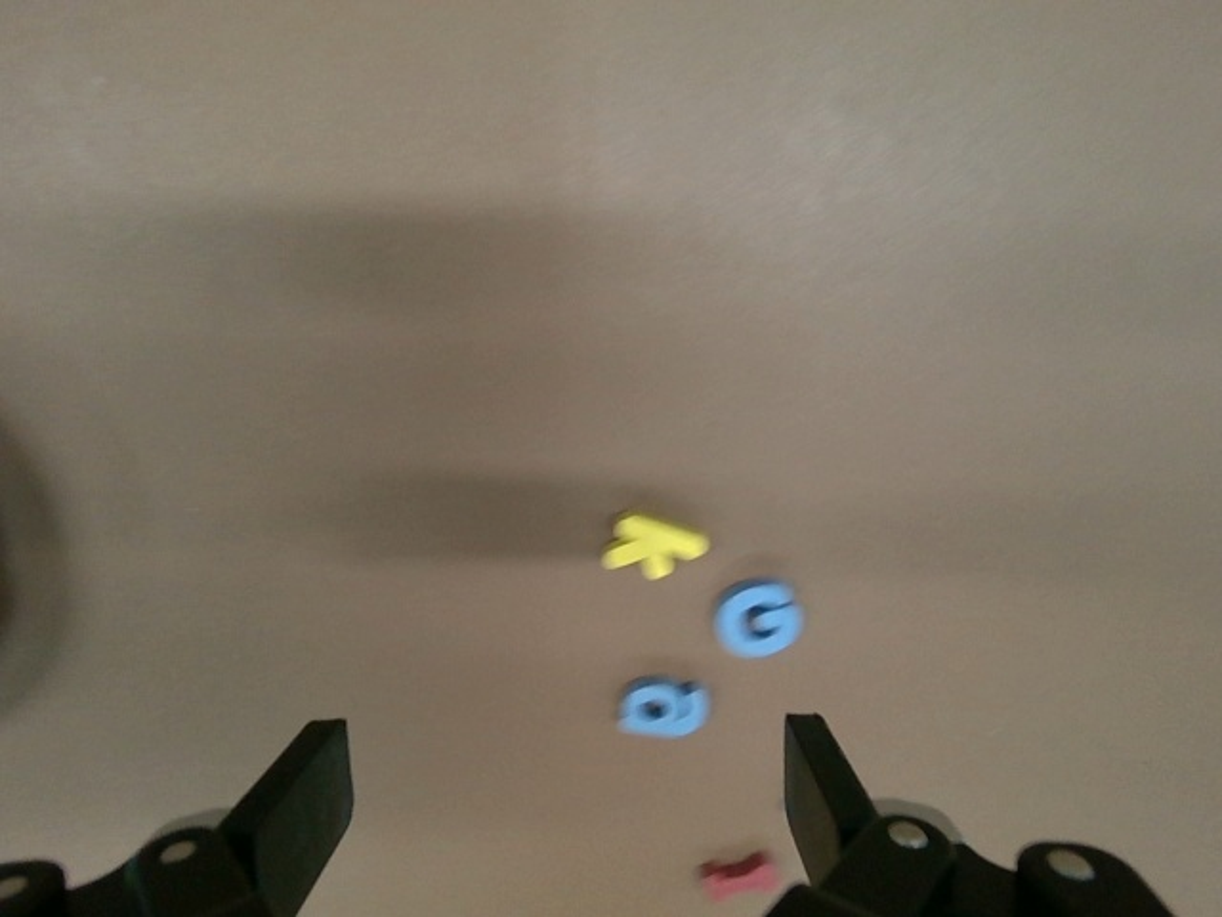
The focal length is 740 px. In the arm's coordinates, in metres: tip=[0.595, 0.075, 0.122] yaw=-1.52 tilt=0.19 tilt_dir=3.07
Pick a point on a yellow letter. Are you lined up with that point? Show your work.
Yellow letter: at (650, 545)
Going straight down, the gripper lands at: (590, 517)
Error right in the image ≈ 0.023 m
Error up in the image ≈ -0.009 m
Image right, in the arm's axes = (cos(yaw), sin(yaw)) = (cos(-1.52), sin(-1.52)) = (0.051, -0.999)
Image up, in the arm's axes = (-sin(yaw), cos(yaw)) = (0.999, 0.051)
Move = error right * image right + error up * image up = 0.023 * (0.051, -0.999) + (-0.009) * (0.999, 0.051) = (-0.008, -0.023) m
New position = tip + move = (0.595, 0.075) + (-0.008, -0.023) = (0.587, 0.052) m
Length of the move = sqrt((-0.008)^2 + (-0.023)^2) = 0.024 m
Lined up (within 0.02 m)? 0.024 >= 0.02, so no
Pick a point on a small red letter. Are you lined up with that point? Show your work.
Small red letter: at (736, 875)
Going straight down, the gripper lands at: (590, 517)
Error right in the image ≈ 0.062 m
Error up in the image ≈ -0.176 m
Image right, in the arm's axes = (cos(yaw), sin(yaw)) = (cos(-1.52), sin(-1.52)) = (0.051, -0.999)
Image up, in the arm's axes = (-sin(yaw), cos(yaw)) = (0.999, 0.051)
Move = error right * image right + error up * image up = 0.062 * (0.051, -0.999) + (-0.176) * (0.999, 0.051) = (-0.173, -0.071) m
New position = tip + move = (0.595, 0.075) + (-0.173, -0.071) = (0.422, 0.004) m
Length of the move = sqrt((-0.173)^2 + (-0.071)^2) = 0.187 m
Lined up (within 0.02 m)? 0.187 >= 0.02, so no
